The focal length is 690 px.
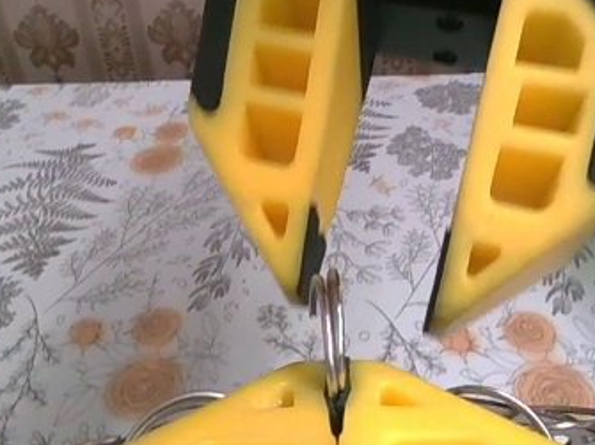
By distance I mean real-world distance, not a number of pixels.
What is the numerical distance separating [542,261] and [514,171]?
0.02 metres

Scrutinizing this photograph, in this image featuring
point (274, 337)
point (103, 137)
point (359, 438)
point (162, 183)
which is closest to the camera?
point (359, 438)

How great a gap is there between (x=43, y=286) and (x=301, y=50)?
1.157 ft

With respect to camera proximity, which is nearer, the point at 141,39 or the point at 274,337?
the point at 274,337

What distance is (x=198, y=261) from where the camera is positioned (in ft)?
1.43

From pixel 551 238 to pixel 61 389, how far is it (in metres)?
0.31

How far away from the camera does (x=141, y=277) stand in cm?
42.9

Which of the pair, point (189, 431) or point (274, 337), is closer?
point (189, 431)

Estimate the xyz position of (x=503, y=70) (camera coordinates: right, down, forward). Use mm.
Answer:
(35, -26, 114)

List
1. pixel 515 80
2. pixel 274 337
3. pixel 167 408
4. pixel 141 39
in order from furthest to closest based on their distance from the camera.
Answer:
pixel 141 39, pixel 274 337, pixel 167 408, pixel 515 80

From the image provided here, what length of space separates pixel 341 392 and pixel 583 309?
33.3 centimetres

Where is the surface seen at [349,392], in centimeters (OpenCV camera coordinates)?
(0.6, 2.0, 8.3)

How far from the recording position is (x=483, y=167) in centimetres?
11.4

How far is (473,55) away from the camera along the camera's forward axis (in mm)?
165

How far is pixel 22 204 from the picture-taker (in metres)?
0.50

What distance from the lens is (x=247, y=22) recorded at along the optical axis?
0.12m

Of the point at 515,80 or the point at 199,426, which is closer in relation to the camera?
the point at 199,426

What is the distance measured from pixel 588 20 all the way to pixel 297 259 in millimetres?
64

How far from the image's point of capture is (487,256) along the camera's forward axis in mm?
115

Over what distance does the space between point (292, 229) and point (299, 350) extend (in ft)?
0.86

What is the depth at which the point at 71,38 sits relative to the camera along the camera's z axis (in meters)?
0.69

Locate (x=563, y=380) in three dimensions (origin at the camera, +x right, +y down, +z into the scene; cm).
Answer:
(13.1, 7.7, 34.4)

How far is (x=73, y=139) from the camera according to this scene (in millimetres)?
569
